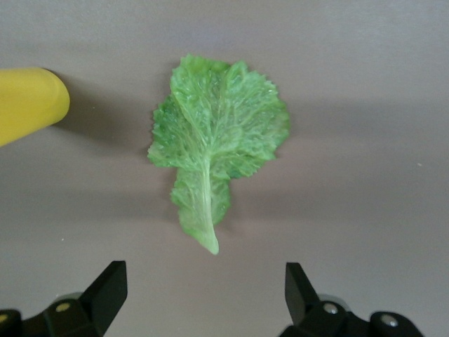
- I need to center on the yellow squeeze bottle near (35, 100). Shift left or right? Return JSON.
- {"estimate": "left"}
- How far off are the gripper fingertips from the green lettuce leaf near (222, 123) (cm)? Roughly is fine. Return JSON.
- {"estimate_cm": 12}
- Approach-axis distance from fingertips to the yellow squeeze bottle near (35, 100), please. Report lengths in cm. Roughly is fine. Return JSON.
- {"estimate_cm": 4}
